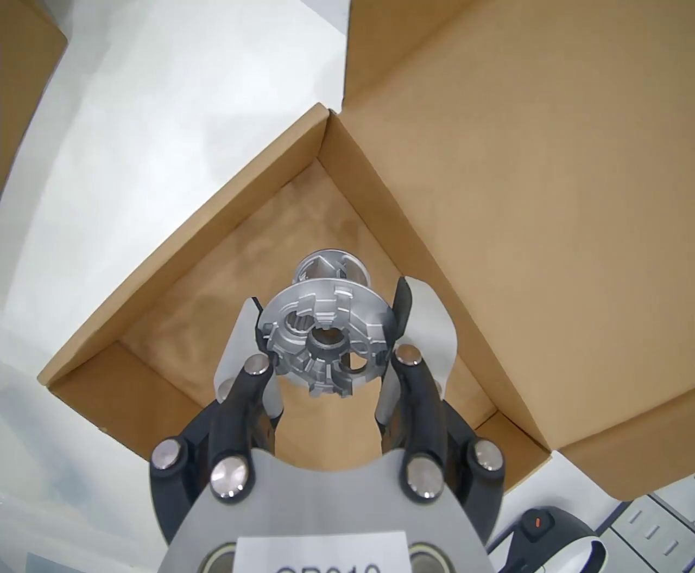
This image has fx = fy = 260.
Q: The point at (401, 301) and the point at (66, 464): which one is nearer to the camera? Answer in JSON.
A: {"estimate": "point at (401, 301)"}
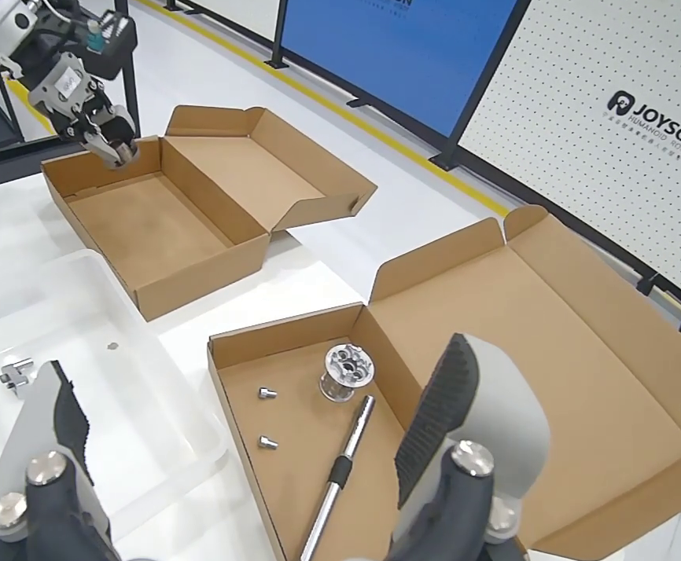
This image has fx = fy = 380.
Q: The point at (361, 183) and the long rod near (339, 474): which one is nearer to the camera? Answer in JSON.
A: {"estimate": "long rod near (339, 474)"}
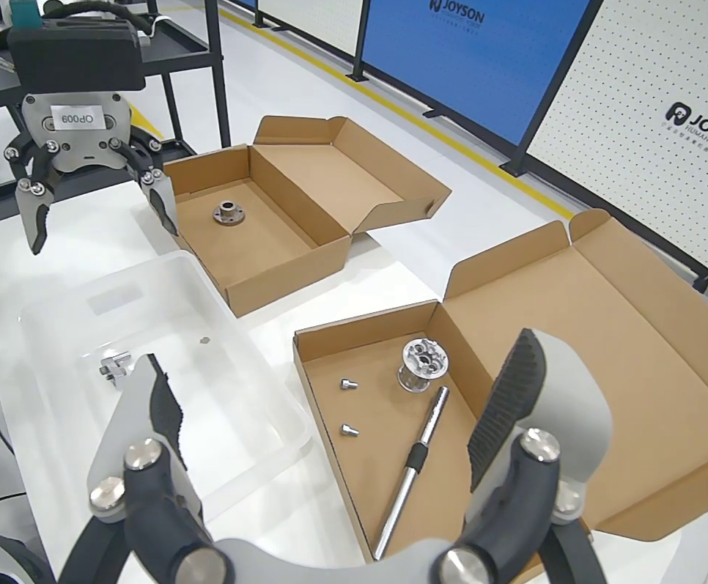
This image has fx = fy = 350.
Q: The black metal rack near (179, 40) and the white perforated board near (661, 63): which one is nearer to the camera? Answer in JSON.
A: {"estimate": "black metal rack"}
